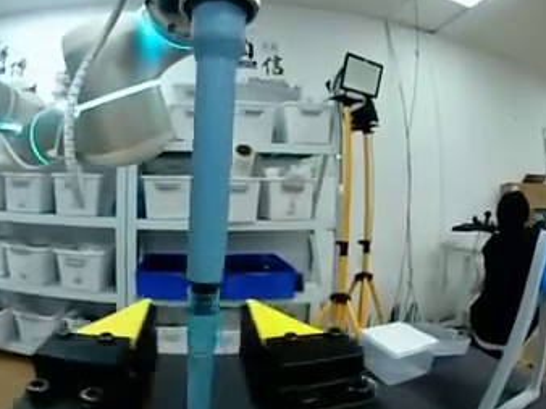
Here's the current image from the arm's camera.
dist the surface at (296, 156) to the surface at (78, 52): 1.91 meters
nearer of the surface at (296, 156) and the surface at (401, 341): the surface at (401, 341)
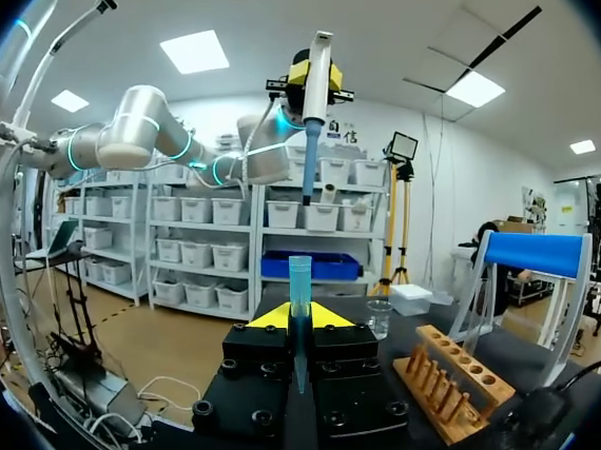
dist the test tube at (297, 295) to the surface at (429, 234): 2.86 meters
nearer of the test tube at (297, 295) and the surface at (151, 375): the test tube at (297, 295)
